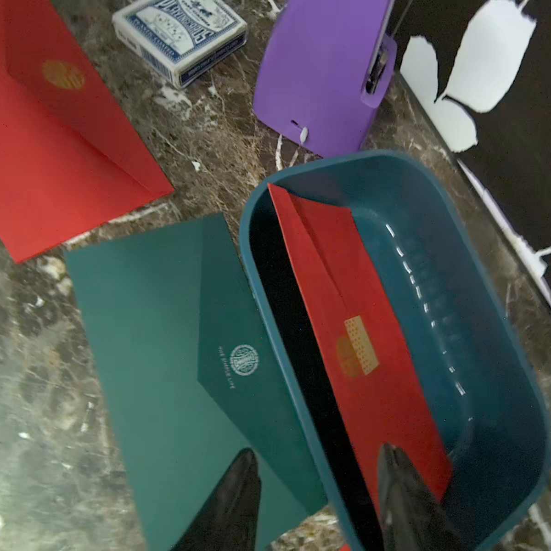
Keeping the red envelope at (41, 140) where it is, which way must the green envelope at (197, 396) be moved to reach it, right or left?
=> Left
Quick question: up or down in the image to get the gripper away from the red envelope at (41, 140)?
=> Down
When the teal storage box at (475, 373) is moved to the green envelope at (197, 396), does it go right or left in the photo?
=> Left
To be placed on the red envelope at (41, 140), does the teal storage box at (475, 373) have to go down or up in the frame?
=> Up
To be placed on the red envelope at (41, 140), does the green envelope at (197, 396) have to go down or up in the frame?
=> Up
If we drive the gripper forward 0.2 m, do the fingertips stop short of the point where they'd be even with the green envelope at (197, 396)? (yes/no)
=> No
